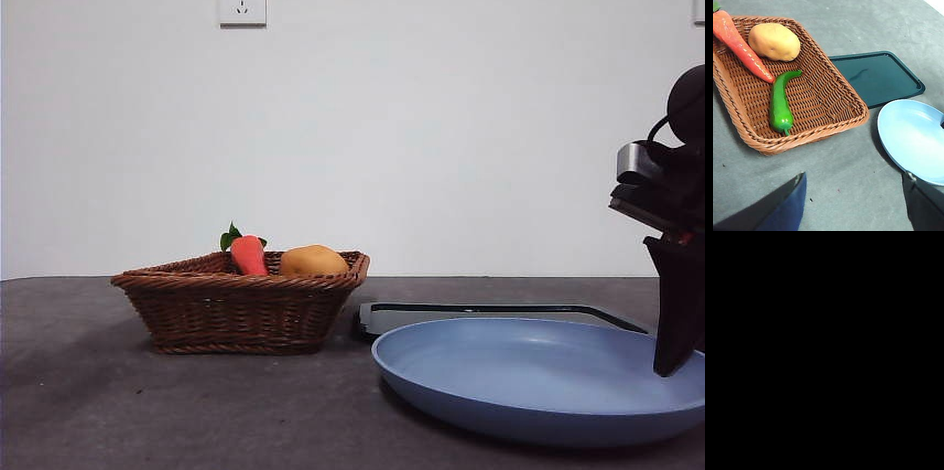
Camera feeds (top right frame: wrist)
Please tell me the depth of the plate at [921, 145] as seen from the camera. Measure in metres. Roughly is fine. 0.48 metres
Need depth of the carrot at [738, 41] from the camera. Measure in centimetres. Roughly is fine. 40 centimetres
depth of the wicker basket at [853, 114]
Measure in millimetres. 402 millimetres
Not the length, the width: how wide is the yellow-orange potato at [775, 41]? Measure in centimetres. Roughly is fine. 6 centimetres
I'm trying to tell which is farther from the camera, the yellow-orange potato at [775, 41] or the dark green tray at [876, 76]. the dark green tray
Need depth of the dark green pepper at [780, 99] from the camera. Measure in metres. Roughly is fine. 0.37 metres
